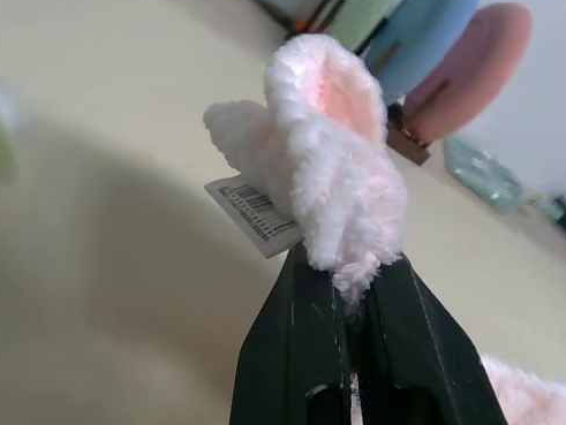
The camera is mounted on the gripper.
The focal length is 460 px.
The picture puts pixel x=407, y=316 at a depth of 2.6in.
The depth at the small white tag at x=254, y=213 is 4.0in.
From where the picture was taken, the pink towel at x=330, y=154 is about 3.2in away.
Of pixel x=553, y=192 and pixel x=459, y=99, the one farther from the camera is pixel x=553, y=192.
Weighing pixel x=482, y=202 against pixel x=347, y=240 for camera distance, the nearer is pixel x=347, y=240.
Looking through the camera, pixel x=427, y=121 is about 20.0in away.
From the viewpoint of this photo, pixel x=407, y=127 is 21.0in away.
